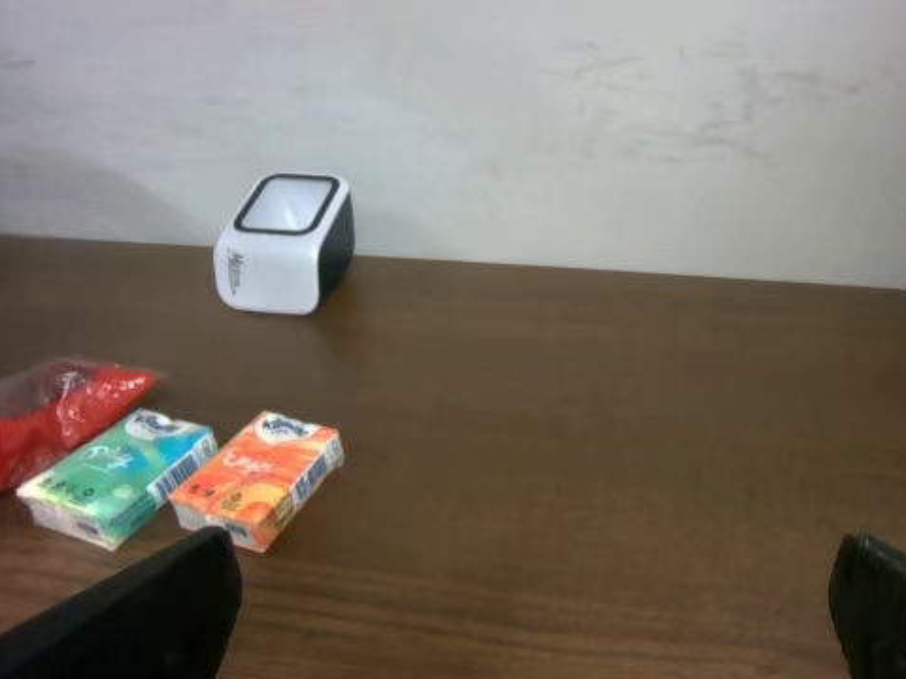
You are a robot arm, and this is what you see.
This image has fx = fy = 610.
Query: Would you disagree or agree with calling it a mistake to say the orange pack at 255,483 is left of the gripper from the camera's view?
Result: Disagree.
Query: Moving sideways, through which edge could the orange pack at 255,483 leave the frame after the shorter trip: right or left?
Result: Left.
